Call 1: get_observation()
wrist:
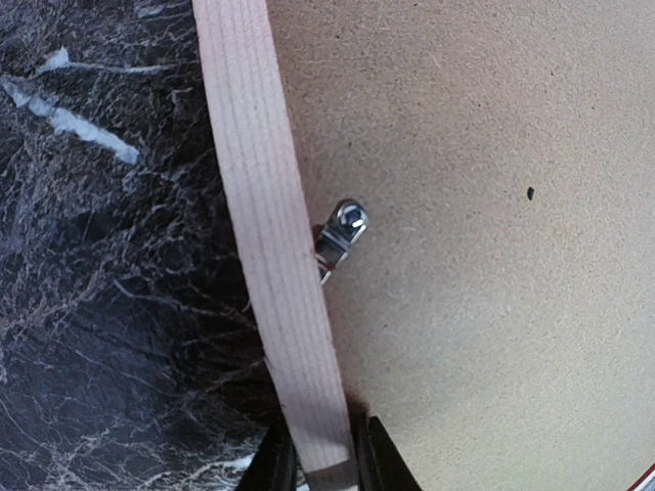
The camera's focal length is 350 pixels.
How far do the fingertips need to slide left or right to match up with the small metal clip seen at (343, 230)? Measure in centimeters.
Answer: Right 0.3 centimeters
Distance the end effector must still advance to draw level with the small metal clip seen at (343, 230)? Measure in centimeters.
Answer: 1.7 centimeters
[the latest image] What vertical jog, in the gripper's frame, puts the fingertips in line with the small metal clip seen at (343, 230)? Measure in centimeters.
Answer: Up 5.6 centimeters
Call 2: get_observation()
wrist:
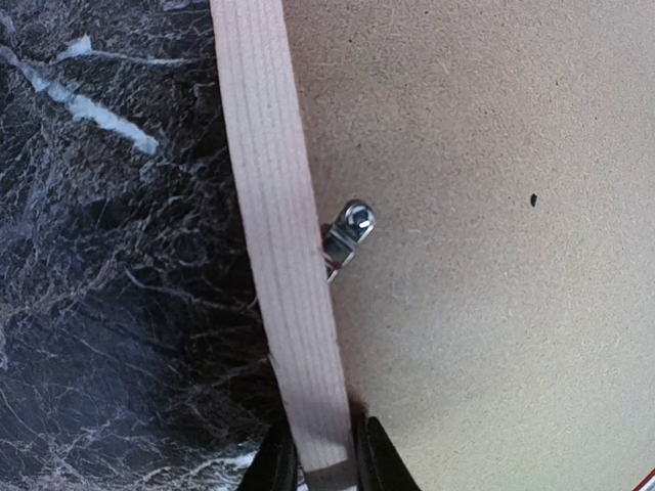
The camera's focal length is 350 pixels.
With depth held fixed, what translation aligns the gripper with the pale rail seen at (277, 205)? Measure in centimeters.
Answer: Left 1.1 centimeters / up 6.5 centimeters
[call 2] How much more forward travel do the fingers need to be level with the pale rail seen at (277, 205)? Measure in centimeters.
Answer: 0.9 centimeters
